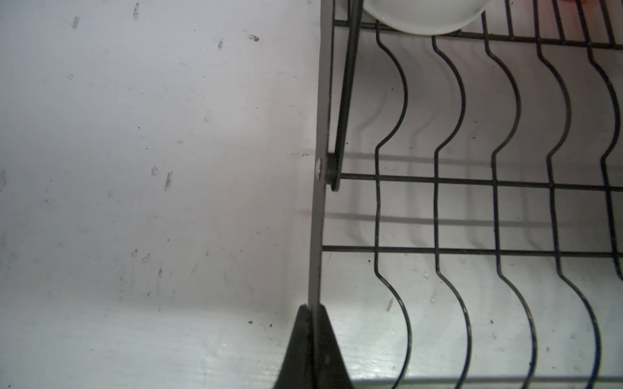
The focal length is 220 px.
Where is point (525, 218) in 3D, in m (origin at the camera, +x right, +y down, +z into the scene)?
(0.138, 0.018, 0.140)

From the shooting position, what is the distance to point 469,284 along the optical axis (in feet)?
0.44

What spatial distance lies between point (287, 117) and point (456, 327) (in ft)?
0.53

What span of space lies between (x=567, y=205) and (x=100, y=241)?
0.30m

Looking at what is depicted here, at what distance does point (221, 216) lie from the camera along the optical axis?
0.14m

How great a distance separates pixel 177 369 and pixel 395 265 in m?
0.14

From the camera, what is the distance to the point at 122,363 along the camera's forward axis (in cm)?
12.5

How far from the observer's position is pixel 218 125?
0.15 m

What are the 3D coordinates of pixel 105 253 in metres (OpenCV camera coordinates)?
(-0.124, 0.037, 0.132)

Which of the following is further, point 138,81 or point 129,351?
point 138,81

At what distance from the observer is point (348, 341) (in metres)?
0.13

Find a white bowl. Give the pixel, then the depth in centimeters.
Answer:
(424,16), 14.9 centimeters

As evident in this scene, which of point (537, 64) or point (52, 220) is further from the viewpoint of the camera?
point (537, 64)

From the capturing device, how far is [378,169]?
0.14 metres

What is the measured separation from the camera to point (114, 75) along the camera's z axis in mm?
147

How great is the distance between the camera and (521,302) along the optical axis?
134 millimetres

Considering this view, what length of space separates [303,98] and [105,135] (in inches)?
5.18
